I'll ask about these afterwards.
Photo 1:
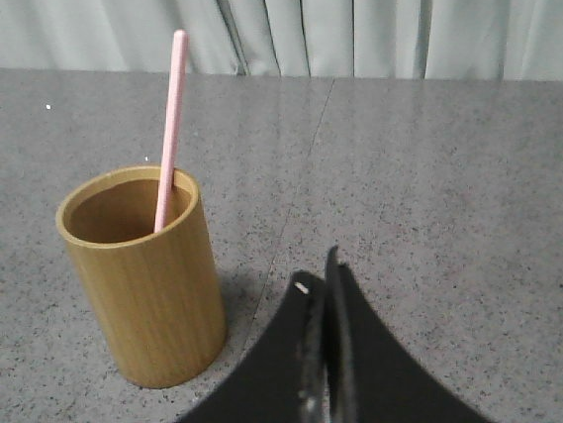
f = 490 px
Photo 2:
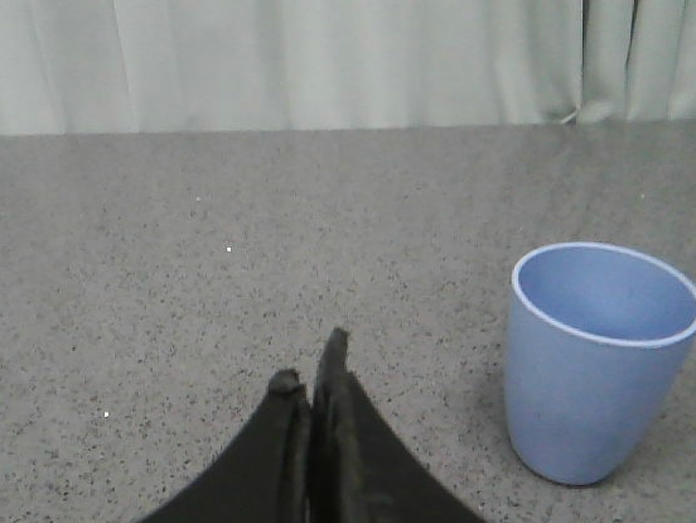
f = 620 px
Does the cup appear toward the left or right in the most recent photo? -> Right
